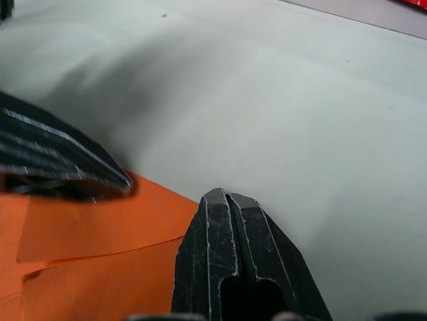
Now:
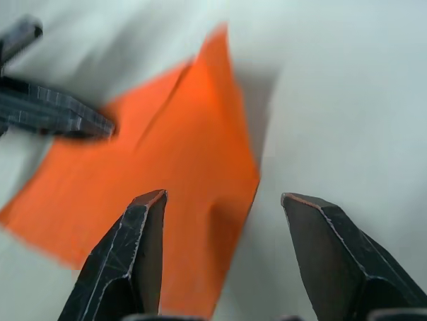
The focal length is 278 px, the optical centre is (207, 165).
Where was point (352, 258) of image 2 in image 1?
on the gripper
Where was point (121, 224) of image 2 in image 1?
on the gripper
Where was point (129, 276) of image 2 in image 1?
on the gripper
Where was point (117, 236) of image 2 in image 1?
on the gripper
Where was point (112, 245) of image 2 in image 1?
on the gripper
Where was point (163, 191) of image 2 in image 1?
moved
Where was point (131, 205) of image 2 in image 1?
on the gripper
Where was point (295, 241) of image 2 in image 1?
on the gripper
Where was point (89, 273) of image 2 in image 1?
on the gripper
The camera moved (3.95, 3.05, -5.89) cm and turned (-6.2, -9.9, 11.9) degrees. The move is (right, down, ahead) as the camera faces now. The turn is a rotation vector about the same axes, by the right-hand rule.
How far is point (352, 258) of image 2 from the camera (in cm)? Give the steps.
In image 1: it moves with the camera, so can't triangulate
Depth ≈ 6.3 cm
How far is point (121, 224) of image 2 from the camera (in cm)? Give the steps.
In image 1: it moves with the camera, so can't triangulate
Depth ≈ 7.2 cm
